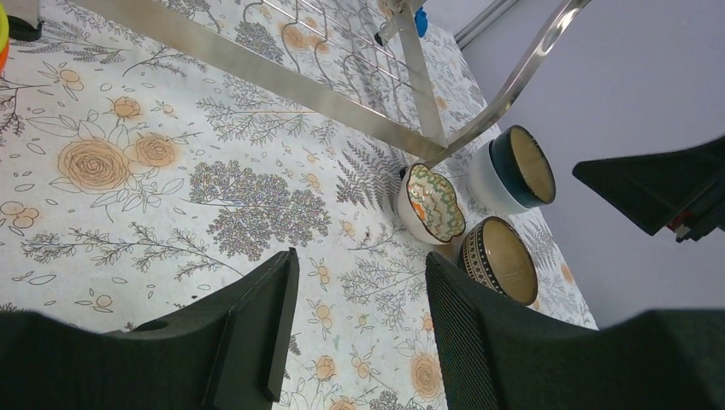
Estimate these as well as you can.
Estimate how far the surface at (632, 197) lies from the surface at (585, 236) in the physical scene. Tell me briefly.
Estimated: 521 millimetres.

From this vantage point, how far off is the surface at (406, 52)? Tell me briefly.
Somewhere near 521 millimetres.

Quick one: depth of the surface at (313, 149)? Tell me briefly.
Approximately 389 millimetres.

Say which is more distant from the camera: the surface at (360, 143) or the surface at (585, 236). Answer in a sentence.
The surface at (585, 236) is the farther one.

